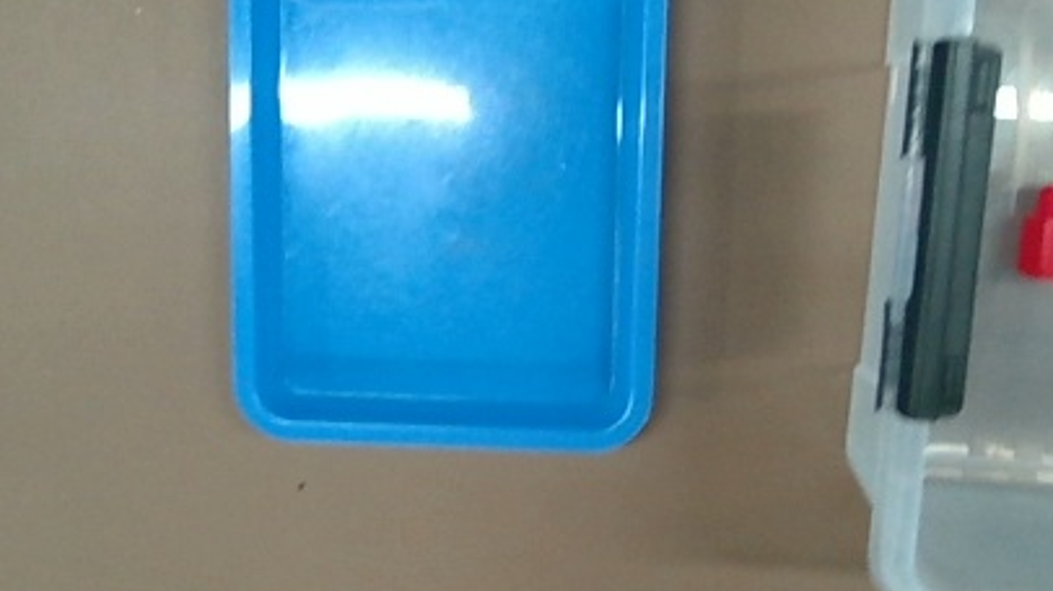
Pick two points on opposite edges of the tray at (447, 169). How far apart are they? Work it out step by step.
True span ≈ 26.3 cm
Edges: (231, 172), (662, 178)
Span in the image = sqrt((662 - 231)^2 + (178 - 172)^2) = 431 px
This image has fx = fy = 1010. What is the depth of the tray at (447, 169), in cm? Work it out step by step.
Depth = focal length * true span / span in the image = 1010 * 26.3 / 431 = 61.6 cm
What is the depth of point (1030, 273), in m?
0.606
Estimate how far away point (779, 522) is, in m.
0.659
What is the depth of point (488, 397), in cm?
65.6
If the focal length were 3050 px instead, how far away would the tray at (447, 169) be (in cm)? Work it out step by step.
Depth = focal length * true span / span in the image = 3050 * 26.3 / 431 = 186.1 cm
